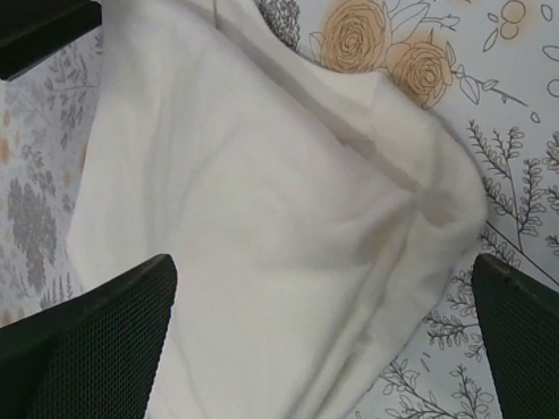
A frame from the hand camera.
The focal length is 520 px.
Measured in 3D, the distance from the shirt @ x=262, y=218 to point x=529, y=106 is 116 millimeters.
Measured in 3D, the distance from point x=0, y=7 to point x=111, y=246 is 157 millimeters.
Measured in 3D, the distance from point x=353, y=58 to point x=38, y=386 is 187 millimeters.
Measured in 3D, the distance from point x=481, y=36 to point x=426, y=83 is 28 millimeters.
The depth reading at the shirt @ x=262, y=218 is 228 millimeters.
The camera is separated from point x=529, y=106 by 170 millimeters.
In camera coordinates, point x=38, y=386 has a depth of 83 millimeters.
